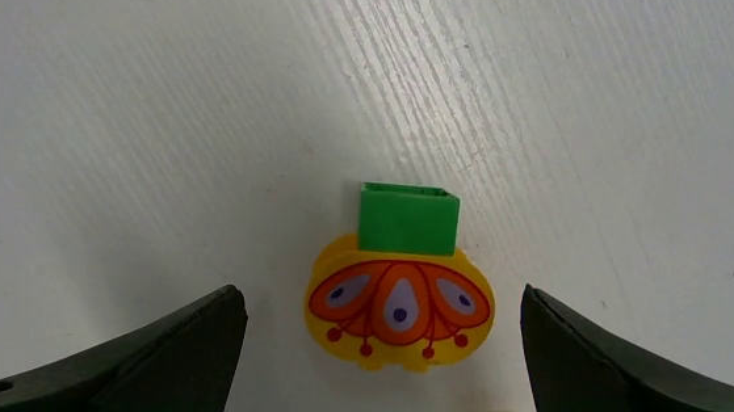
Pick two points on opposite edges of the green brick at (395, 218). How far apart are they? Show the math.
True span ≈ 3.1 cm
Opposite edges: (360, 216), (457, 223)
Apparent span = √((457 − 360)² + (223 − 216)²) = 97 px
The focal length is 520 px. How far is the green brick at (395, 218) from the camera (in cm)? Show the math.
Depth = focal length × true span ÷ apparent span = 520 × 3.1 ÷ 97 = 16.6 cm
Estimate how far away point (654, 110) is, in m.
0.196
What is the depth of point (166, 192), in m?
0.186
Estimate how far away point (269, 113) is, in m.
0.184
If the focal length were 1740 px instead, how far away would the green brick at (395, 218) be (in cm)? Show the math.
Depth = focal length × true span ÷ apparent span = 1740 × 3.1 ÷ 97 = 55.6 cm
